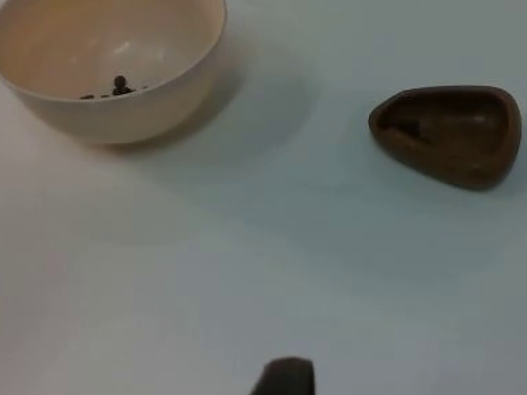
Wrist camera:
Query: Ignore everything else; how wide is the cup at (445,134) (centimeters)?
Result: That'd be about 8.9 centimeters.
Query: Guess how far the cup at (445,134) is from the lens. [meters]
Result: Close to 0.523 meters.
